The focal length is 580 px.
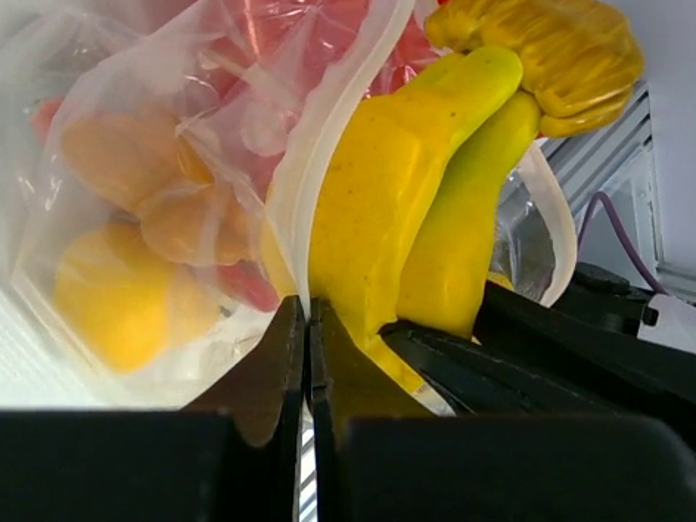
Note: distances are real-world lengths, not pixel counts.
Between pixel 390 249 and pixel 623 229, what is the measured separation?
0.648 m

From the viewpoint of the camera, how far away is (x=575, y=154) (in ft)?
2.019

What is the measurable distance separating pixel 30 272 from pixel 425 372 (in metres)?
0.230

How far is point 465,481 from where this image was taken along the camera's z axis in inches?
1.24

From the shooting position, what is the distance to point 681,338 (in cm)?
42.4

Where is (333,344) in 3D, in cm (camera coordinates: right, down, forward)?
(-0.3, 1.5, 10.6)

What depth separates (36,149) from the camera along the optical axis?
0.283 meters

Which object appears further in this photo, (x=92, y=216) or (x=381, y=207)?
(x=92, y=216)

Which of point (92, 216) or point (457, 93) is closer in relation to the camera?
point (457, 93)

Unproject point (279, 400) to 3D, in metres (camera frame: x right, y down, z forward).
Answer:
(-0.010, 0.019, 0.080)

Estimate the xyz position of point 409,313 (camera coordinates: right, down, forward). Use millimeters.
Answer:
(17, 14, 162)

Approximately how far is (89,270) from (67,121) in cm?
7.5

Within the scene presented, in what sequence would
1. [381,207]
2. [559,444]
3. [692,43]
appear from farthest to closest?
1. [692,43]
2. [381,207]
3. [559,444]

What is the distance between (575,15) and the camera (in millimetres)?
153

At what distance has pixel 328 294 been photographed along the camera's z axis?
149 mm

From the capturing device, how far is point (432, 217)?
154mm

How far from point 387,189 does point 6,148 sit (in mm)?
227

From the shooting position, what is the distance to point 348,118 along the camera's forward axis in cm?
14.5

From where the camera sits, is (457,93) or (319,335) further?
(457,93)

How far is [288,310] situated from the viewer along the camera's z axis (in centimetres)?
12.7

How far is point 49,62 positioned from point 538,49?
0.240 m

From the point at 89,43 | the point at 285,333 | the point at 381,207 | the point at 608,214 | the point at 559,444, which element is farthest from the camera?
the point at 608,214

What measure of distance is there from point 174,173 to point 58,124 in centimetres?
6.1
